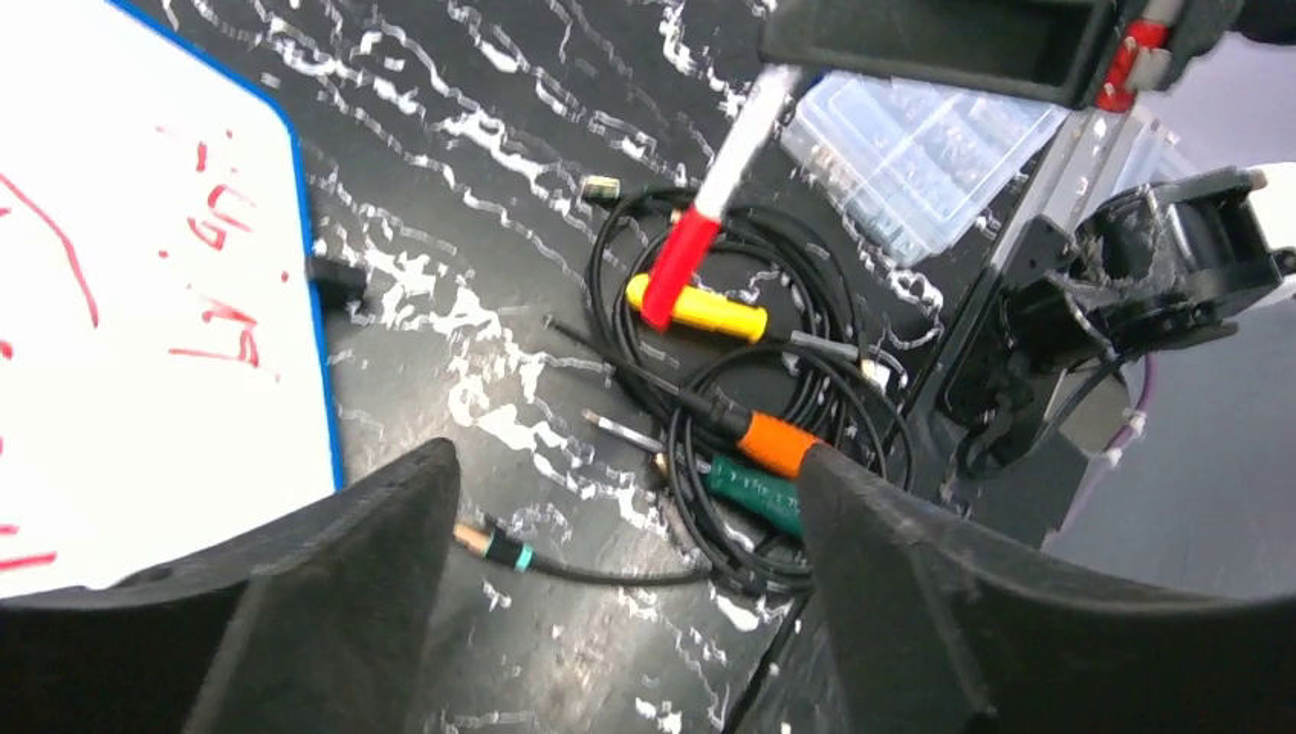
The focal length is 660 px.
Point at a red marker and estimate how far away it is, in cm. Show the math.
Pixel: (694, 230)
Edges: (646, 321), (782, 66)
Size in the image = √((782 − 646)² + (321 − 66)²) = 289 px
True size ≈ 9.0 cm
Distance from the camera = focal length × true size / size in the image = 660 × 9.0 / 289 = 20.6 cm
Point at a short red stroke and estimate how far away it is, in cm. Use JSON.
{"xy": [69, 251], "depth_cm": 21.2}
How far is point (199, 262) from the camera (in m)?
0.259
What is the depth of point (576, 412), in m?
0.360
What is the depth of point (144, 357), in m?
0.226
